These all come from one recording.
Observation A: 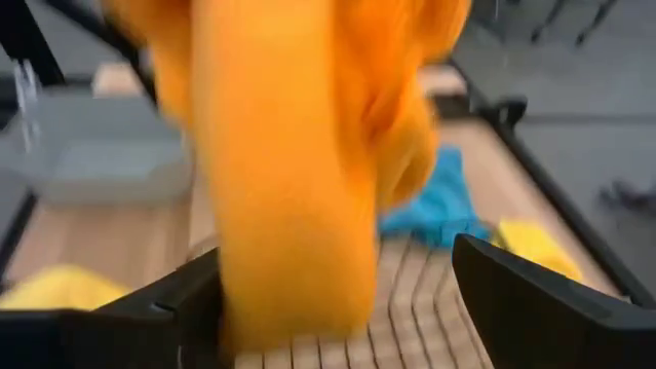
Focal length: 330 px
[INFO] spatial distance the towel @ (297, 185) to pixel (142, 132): 492 mm
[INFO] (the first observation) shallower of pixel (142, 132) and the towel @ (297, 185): the towel @ (297, 185)
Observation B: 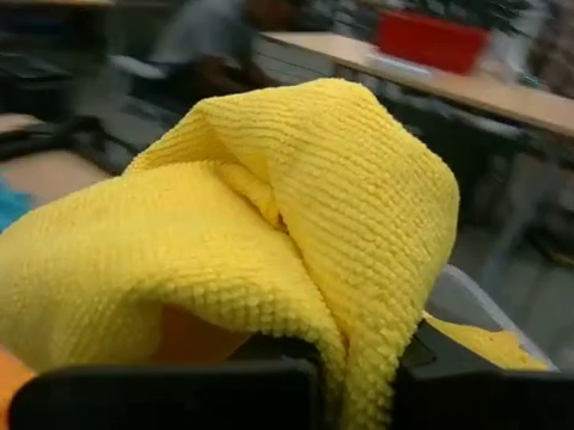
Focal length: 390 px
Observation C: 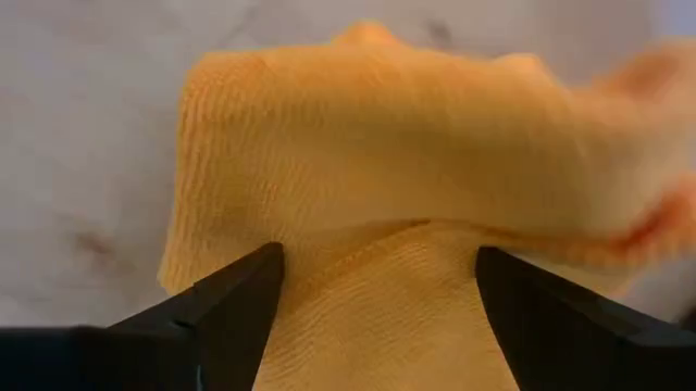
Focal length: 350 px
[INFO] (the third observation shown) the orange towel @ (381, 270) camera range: 112 mm
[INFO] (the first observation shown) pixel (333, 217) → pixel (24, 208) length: 501 mm
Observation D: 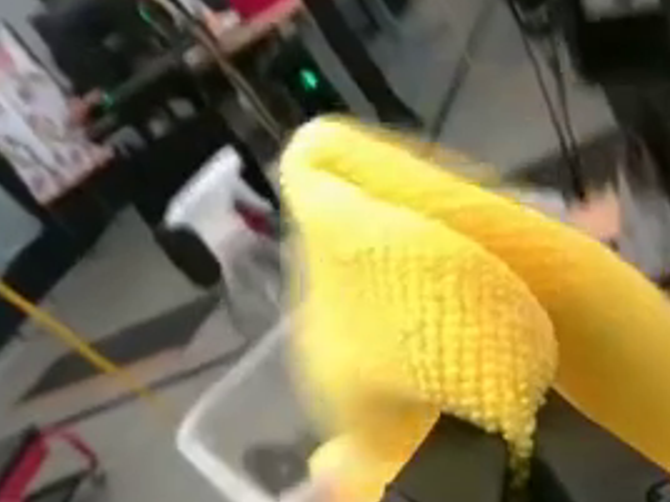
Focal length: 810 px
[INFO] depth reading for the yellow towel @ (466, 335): 90 mm
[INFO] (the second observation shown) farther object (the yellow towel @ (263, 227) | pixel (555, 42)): pixel (555, 42)
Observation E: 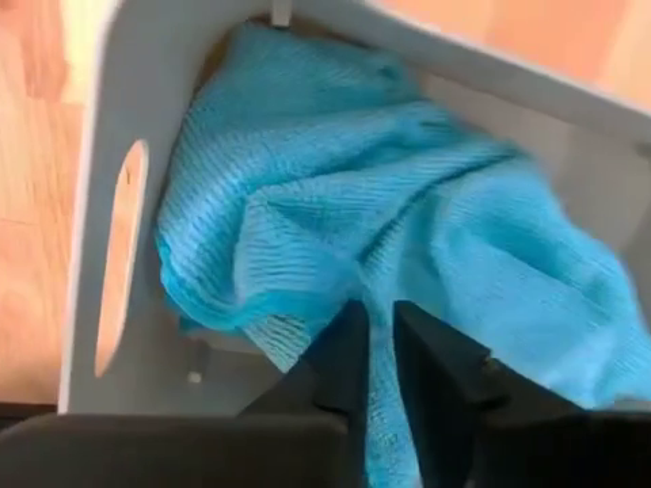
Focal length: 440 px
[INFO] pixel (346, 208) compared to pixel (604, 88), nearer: pixel (346, 208)
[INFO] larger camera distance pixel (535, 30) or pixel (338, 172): pixel (535, 30)
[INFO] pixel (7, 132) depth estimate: 137 mm
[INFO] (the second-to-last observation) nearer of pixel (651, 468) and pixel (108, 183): pixel (651, 468)
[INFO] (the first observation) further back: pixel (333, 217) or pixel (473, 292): pixel (473, 292)
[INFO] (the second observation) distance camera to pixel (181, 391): 35 mm
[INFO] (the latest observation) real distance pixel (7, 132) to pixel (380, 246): 120 mm
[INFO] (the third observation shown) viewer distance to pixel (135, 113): 100 mm
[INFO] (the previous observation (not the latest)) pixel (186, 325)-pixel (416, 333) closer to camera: pixel (416, 333)
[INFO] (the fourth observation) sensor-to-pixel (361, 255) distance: 98 mm
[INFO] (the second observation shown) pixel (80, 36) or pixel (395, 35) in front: pixel (395, 35)
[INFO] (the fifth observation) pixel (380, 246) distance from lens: 118 mm
